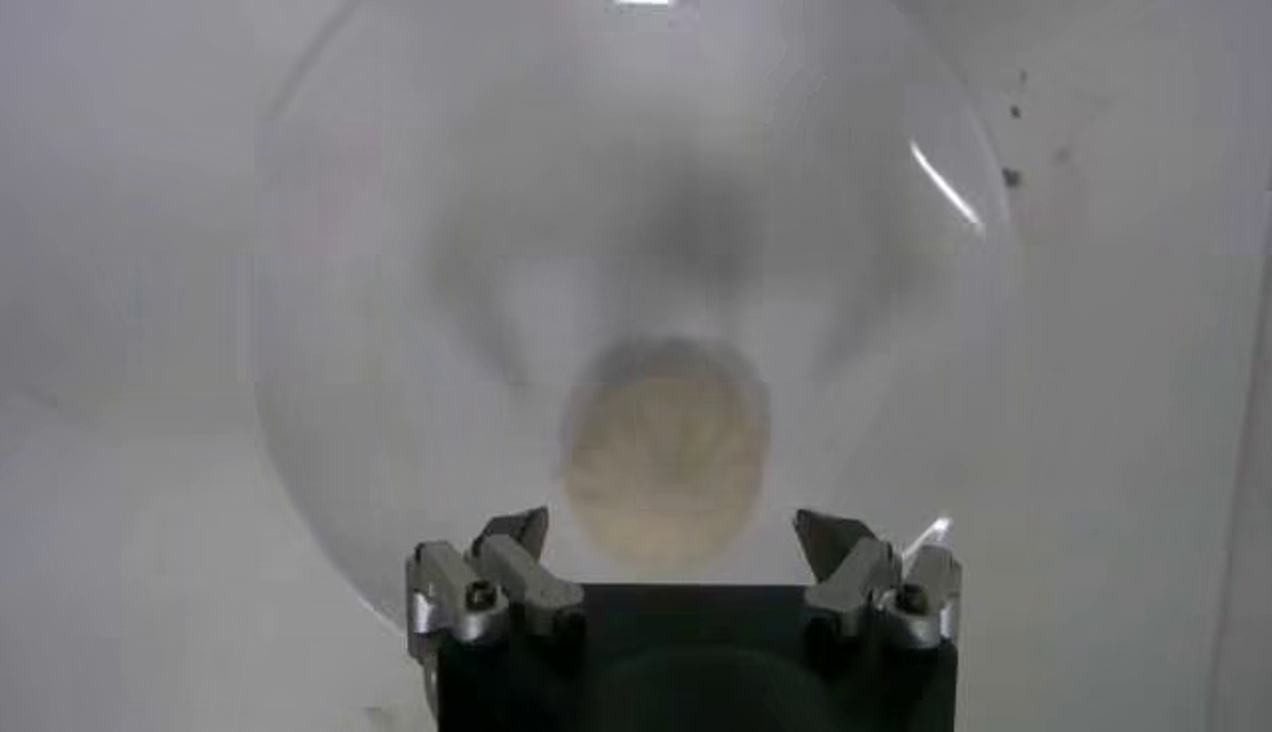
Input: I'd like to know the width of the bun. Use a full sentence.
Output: The width across the bun works out to 0.088 m.
